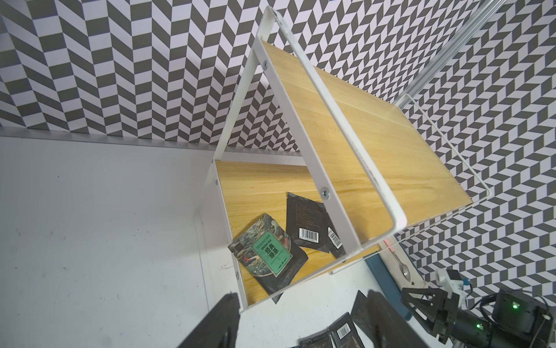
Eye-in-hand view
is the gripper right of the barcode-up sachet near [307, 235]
No.

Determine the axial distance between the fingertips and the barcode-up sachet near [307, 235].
About 17.4 centimetres.

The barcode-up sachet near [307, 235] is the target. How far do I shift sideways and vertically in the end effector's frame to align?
Right by 3.0 centimetres, down by 12.0 centimetres.

